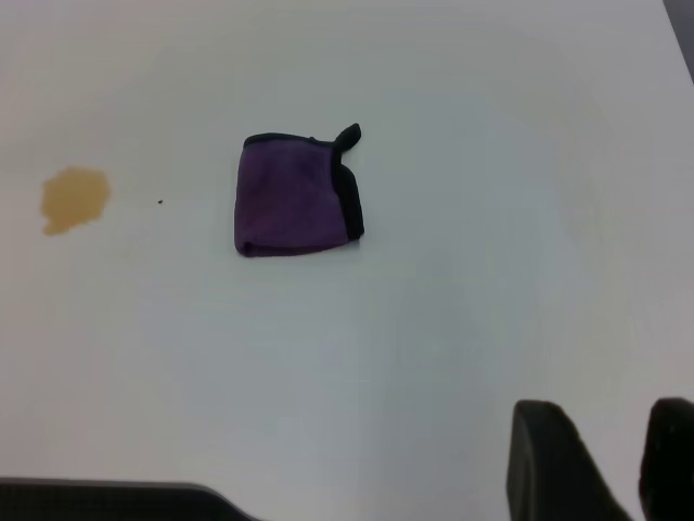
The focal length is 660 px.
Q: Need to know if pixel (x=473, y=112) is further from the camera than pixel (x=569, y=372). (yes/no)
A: Yes
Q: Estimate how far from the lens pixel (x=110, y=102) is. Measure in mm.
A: I'd estimate 659 mm.
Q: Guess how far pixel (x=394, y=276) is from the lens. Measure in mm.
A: It's about 553 mm away.
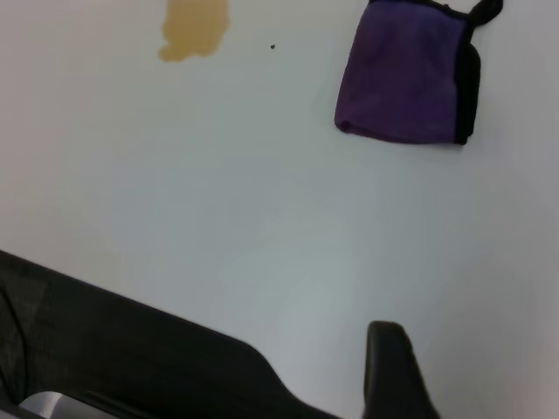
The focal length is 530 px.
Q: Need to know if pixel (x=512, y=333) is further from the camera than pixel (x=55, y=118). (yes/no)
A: No
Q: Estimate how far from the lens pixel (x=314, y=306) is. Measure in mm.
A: I'd estimate 416 mm.
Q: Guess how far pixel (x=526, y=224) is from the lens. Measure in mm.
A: It's about 415 mm away.
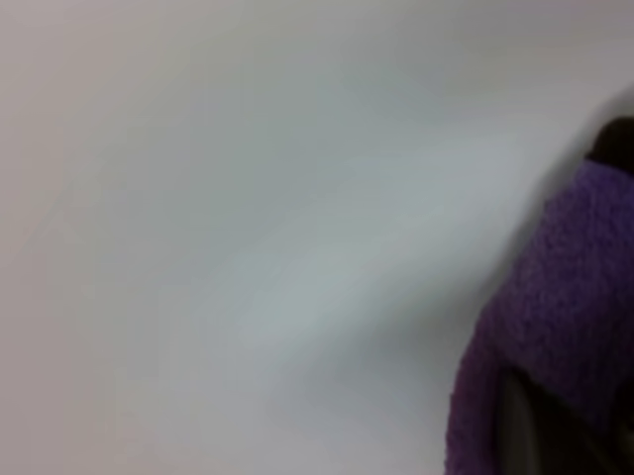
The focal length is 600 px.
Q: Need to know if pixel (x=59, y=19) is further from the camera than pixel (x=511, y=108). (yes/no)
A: Yes
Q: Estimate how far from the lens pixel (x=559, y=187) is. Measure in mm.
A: I'd estimate 133 mm.
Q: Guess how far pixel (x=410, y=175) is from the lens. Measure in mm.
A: It's about 140 mm away.
